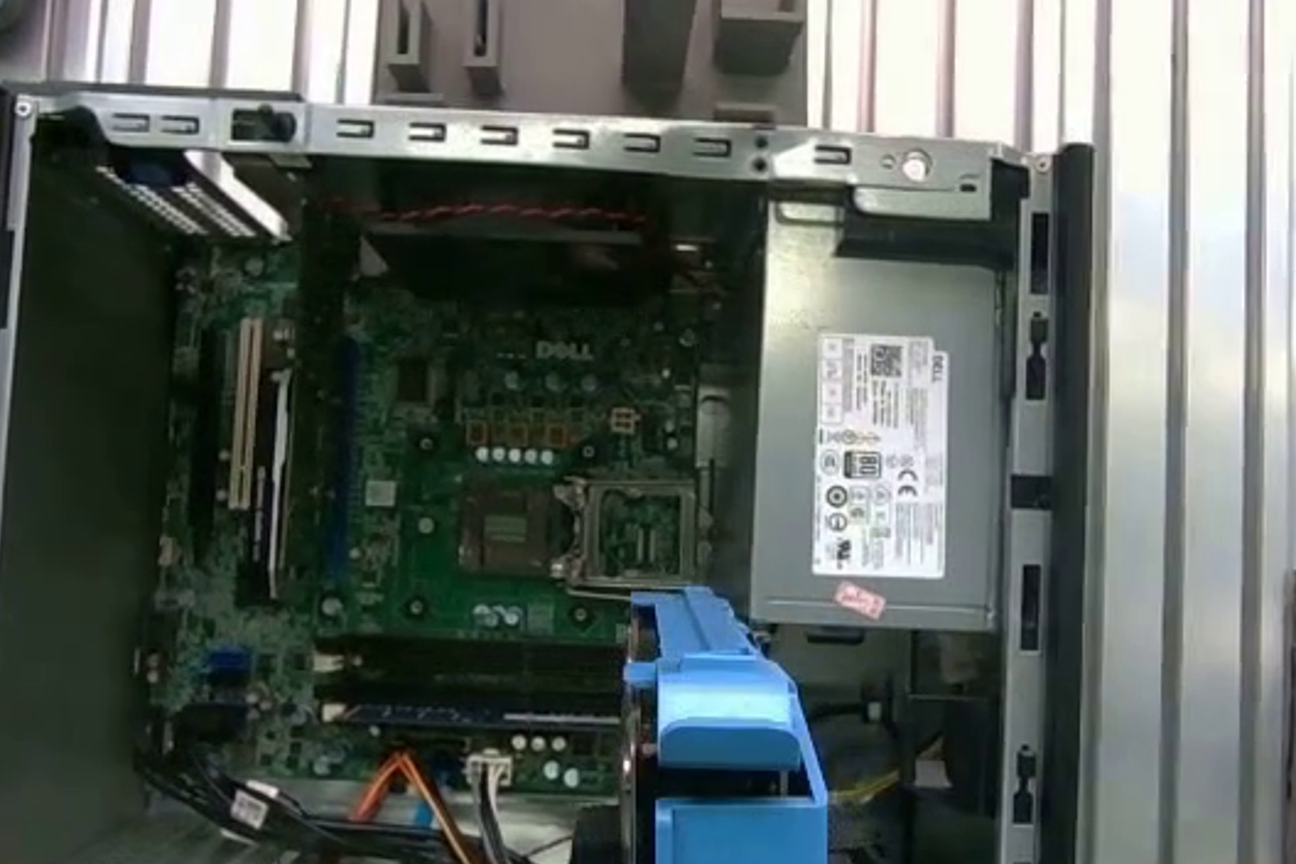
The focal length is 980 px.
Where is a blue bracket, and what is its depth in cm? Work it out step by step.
Location: (740, 857)
Opposite edges: (657, 813), (826, 798)
Size in the image = √((826 − 657)² + (813 − 798)²) = 170 px
Real size ≈ 2.1 cm
Depth = focal length × real size / size in the image = 980 × 2.1 / 170 = 12.1 cm
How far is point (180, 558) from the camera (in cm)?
44.0
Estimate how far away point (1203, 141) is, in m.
0.49
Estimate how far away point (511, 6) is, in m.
0.47
